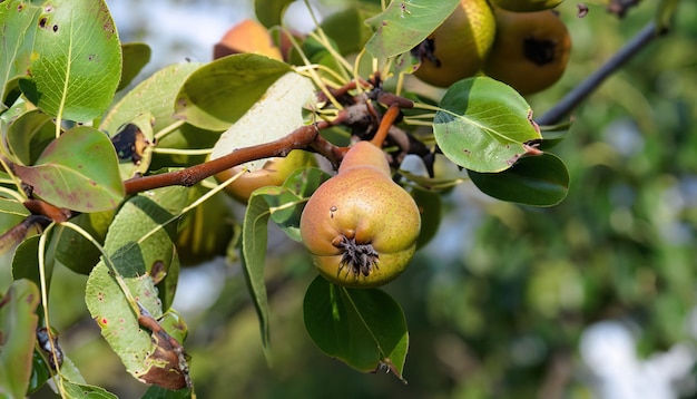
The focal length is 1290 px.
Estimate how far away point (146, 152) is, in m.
0.659
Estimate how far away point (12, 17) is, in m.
0.592
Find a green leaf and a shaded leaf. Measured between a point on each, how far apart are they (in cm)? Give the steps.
Green leaf: pixel (139, 276), depth ≈ 61.2 cm
Shaded leaf: pixel (256, 256), depth ≈ 60.4 cm
Gap across the image ≈ 5.7 cm
Depth gap = 61.2 − 60.4 = 0.8 cm
Total distance = √(gap across the image² + depth gap²) = √(5.7² + 0.8²) = 5.8 cm
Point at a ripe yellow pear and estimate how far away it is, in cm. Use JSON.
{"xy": [361, 222], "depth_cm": 56.5}
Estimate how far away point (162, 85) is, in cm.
69.4
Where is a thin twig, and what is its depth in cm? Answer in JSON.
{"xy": [228, 161], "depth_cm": 57.9}
